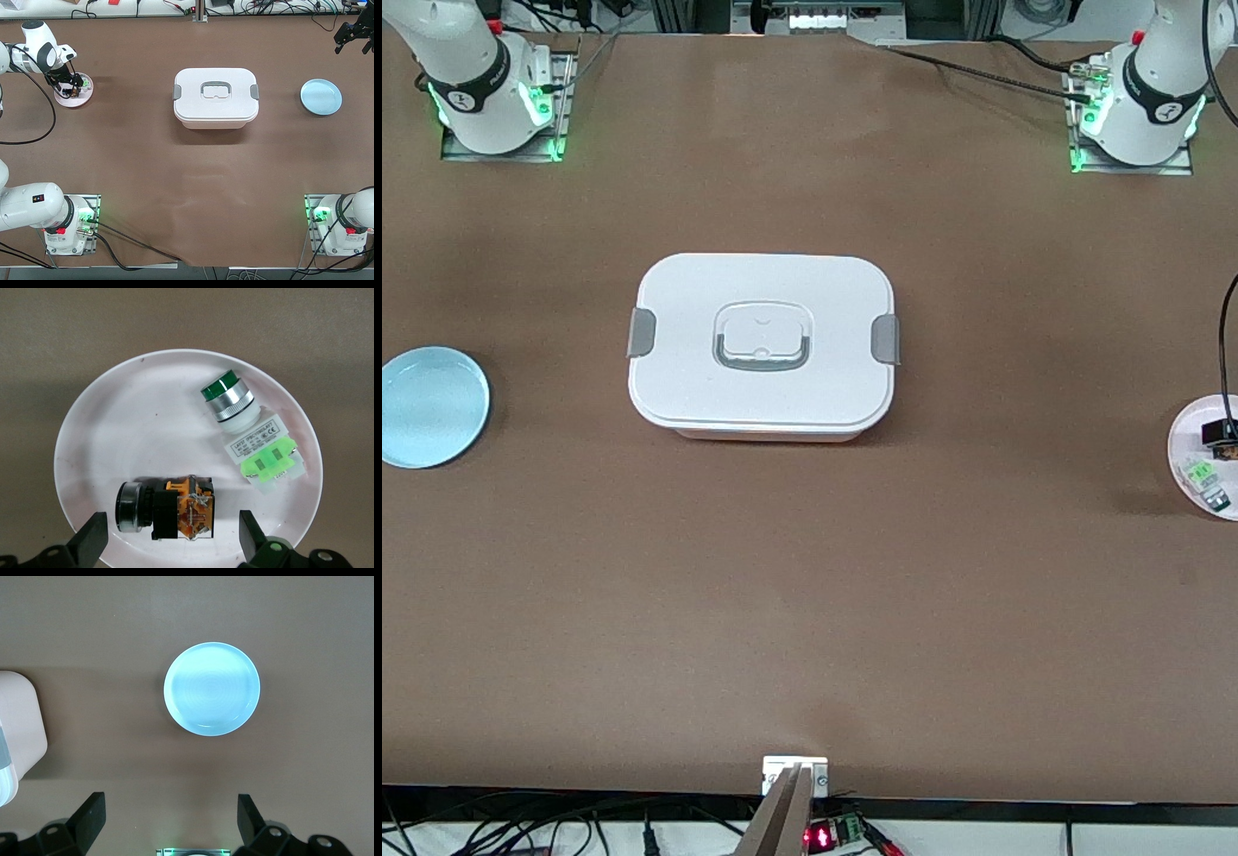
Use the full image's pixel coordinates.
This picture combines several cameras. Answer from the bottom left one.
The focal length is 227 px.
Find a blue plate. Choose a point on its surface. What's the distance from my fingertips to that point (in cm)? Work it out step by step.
Where the fingertips would meet: at (173, 798), depth ~ 16.4 cm
Blue plate: at (212, 687), depth ~ 44.6 cm
Ahead = object depth - fingertip depth = 44.6 - 16.4 = 28.2 cm
Right of the fingertips ~ 5.7 cm
Down from the fingertips ~ -11.7 cm
Total distance = sqrt(ahead**2 + right**2 + down**2) = sqrt(28.2**2 + 5.7**2 + (-11.7)**2) = 31.1 cm
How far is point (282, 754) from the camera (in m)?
0.499
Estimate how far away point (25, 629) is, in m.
0.419
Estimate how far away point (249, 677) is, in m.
0.434
